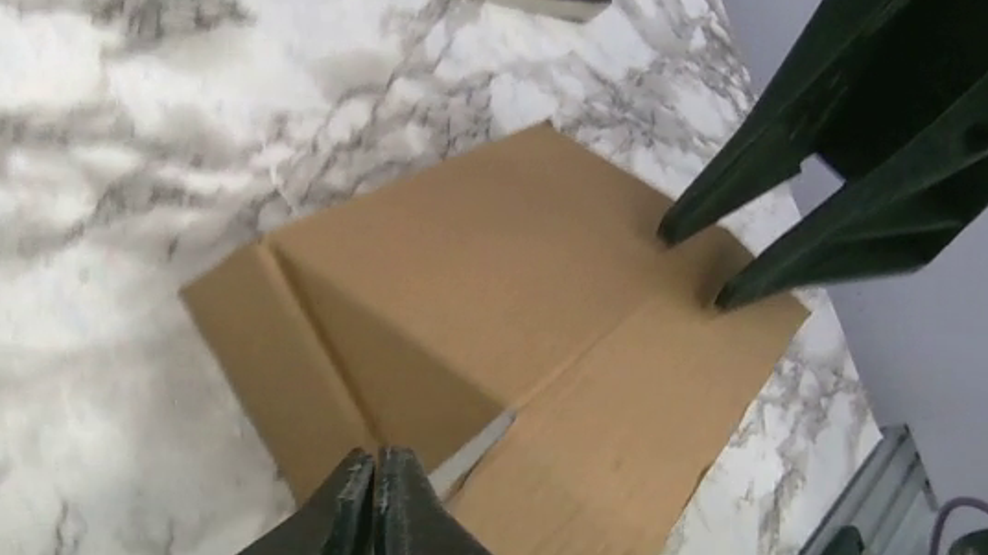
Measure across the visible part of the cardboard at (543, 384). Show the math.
Actual size ≈ 13.7 cm
Endpoints: (285, 227), (697, 479)
Apparent size = √((697 - 285)² + (479 - 227)²) = 483 px
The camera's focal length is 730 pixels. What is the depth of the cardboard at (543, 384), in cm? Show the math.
Distance from the camera = focal length × actual size / apparent size = 730 × 13.7 / 483 = 20.7 cm
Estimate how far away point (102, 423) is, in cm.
21.9
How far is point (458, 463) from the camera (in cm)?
17.7
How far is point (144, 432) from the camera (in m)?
0.23
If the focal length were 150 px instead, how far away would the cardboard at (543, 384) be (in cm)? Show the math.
Distance from the camera = focal length × actual size / apparent size = 150 × 13.7 / 483 = 4.3 cm
